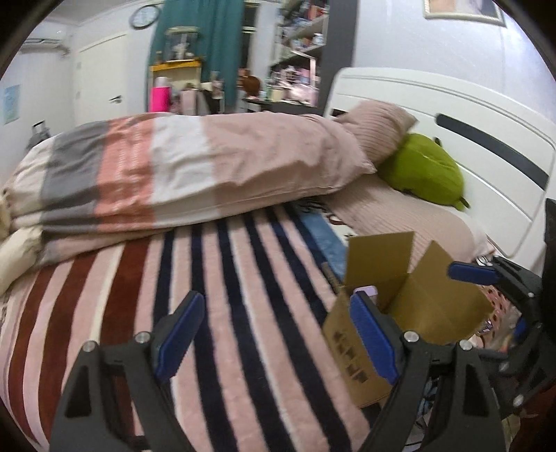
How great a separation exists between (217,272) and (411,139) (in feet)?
2.42

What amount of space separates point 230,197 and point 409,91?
0.94 m

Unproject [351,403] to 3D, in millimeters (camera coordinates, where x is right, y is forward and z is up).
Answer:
(106, 219, -239)

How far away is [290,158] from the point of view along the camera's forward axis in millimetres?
522

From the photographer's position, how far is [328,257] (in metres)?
0.48

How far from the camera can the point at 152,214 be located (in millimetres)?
448

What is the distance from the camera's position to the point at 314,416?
0.20 meters

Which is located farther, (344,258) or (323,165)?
(323,165)

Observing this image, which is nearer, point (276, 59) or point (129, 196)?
point (129, 196)

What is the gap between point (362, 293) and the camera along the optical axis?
109 mm

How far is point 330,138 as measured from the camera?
0.54 meters

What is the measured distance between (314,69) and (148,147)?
5.128ft

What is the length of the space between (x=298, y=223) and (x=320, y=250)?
0.12m

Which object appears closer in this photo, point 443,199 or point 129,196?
point 129,196

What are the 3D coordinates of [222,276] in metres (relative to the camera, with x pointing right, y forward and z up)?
(-0.108, 0.407, -0.081)

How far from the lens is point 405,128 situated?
1.840ft

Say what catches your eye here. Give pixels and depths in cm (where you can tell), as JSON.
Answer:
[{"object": "pink pillow", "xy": [379, 128], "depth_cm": 53.2}, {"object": "folded striped duvet", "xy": [181, 180], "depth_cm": 46.2}, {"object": "white headboard", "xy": [479, 146]}, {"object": "green plush", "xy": [424, 170], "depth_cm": 53.6}]

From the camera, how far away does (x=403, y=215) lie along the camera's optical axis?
1.663ft
